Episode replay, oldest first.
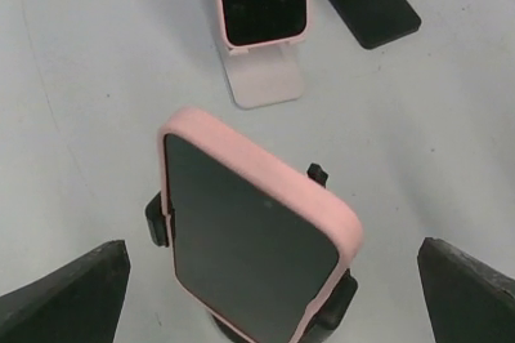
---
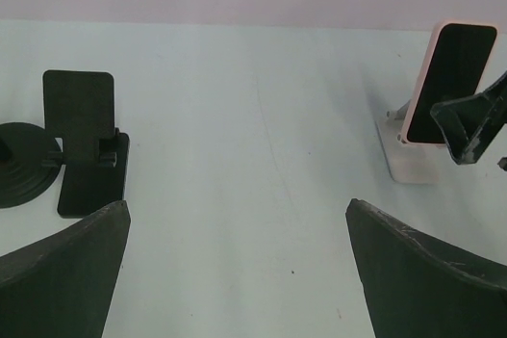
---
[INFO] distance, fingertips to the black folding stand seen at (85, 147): 11.3 inches.
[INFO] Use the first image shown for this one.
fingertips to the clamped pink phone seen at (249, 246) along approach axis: 0.7 inches.
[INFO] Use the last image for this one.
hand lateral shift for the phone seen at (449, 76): Right: 9.6 inches.
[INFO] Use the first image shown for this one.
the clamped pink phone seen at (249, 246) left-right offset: Left: 0.4 inches.
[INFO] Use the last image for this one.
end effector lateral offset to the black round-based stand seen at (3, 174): Left: 10.6 inches.
